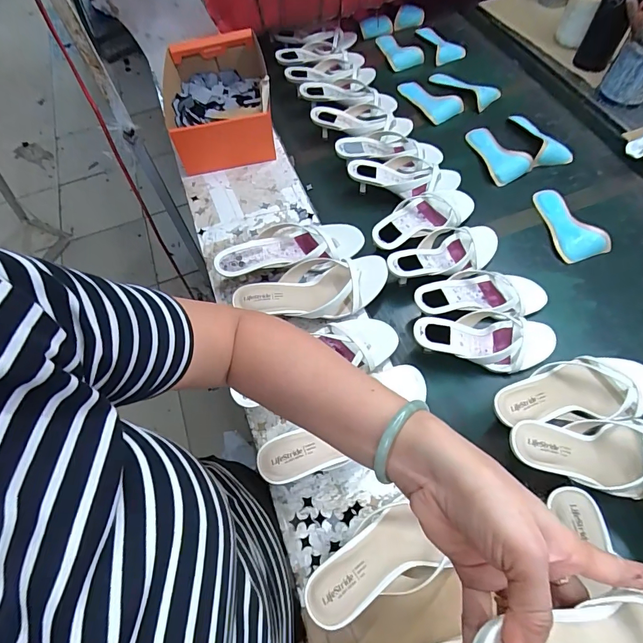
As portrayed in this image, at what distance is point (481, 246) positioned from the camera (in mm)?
734

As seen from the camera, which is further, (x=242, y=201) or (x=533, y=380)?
(x=242, y=201)

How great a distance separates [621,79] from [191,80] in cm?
95.2

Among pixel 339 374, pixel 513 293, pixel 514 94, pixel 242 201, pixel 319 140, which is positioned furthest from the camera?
pixel 514 94

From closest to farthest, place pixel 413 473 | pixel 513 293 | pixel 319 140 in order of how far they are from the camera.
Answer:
pixel 413 473 < pixel 513 293 < pixel 319 140

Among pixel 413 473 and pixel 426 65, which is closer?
pixel 413 473

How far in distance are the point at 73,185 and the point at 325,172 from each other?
1.86 meters

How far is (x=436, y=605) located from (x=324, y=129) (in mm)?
879

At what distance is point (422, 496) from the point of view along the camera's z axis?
245 millimetres

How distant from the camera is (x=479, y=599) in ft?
0.79

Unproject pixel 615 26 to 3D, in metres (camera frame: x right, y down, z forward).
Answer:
(0.655, -0.660, 0.914)

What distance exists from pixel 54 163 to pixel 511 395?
8.319ft

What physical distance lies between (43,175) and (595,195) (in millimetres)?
2525

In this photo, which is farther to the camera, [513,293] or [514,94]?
[514,94]

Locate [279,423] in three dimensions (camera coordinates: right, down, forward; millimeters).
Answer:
(-62, 148, 588)

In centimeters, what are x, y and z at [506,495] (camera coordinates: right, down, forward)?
(9.8, 9.2, 22.0)

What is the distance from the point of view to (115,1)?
827mm

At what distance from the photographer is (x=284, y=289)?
63.3cm

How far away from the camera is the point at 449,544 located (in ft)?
0.80

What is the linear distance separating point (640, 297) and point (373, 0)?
3.979 ft

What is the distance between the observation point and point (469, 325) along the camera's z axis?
0.64 meters

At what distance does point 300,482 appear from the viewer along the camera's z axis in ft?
1.81

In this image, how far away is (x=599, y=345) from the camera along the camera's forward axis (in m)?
0.66
